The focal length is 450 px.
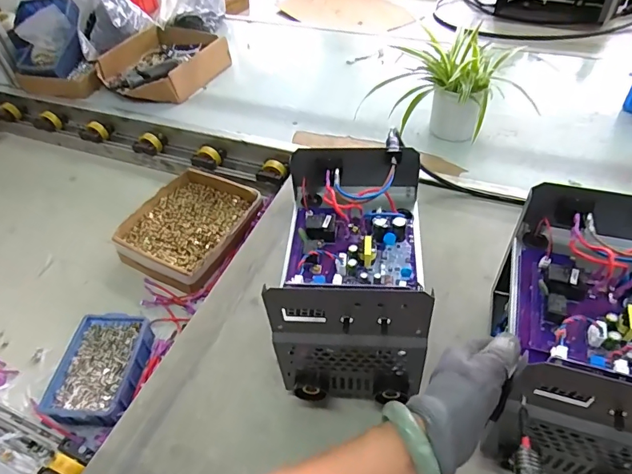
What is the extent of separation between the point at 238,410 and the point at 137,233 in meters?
0.40

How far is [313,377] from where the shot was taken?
0.49m

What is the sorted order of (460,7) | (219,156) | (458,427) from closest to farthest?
(458,427)
(219,156)
(460,7)

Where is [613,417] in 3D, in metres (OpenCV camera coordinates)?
(0.224, 0.136, 0.337)

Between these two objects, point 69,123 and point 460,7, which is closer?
point 69,123

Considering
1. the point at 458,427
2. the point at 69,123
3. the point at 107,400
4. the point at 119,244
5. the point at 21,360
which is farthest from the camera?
the point at 69,123

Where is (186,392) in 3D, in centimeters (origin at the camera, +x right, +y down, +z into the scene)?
(-15.6, 18.7, 53.5)

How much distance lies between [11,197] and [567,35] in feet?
4.32

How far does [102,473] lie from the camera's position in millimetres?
477

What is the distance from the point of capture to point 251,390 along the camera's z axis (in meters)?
0.53

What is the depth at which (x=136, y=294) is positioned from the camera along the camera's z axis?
0.77 metres

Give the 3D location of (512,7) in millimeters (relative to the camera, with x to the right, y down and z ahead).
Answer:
(505, -589, 1146)

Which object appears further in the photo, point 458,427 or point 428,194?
point 428,194

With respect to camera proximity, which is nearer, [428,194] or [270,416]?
[270,416]

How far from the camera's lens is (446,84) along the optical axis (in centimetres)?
75.9

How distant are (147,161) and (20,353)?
0.43 meters

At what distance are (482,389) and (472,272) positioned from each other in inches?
11.40

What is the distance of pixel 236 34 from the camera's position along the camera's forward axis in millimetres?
1163

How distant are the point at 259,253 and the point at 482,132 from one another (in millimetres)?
468

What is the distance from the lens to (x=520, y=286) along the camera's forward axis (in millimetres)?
446

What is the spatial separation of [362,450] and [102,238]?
0.70m

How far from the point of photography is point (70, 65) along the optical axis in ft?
3.35

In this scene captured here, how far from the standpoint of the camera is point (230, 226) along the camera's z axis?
2.515 feet
